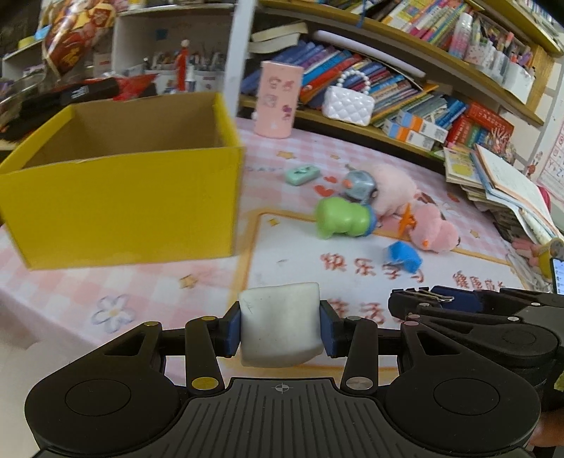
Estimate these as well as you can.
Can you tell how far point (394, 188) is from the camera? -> Somewhere near 34.8 centimetres.
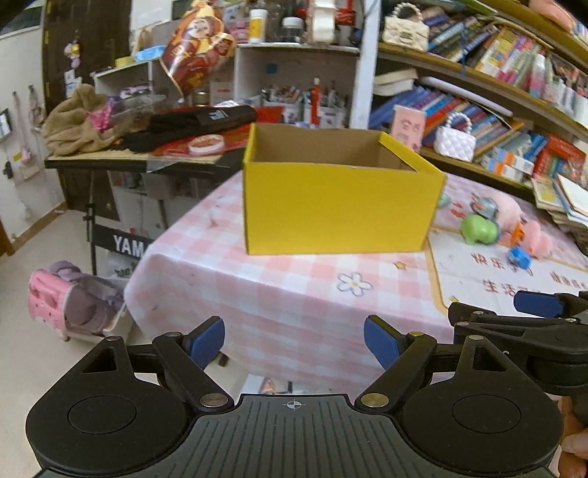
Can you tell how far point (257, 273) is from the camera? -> Somewhere near 31.4 centimetres.
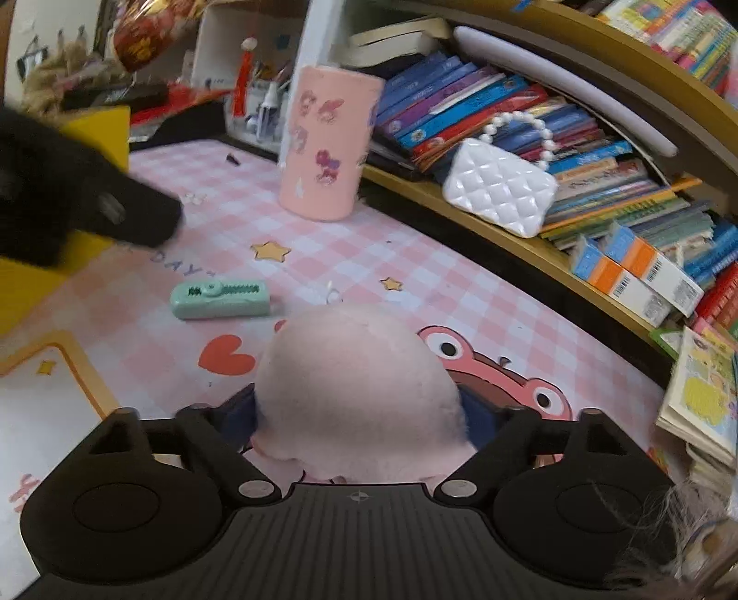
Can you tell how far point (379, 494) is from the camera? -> Somewhere near 5.6 centimetres.
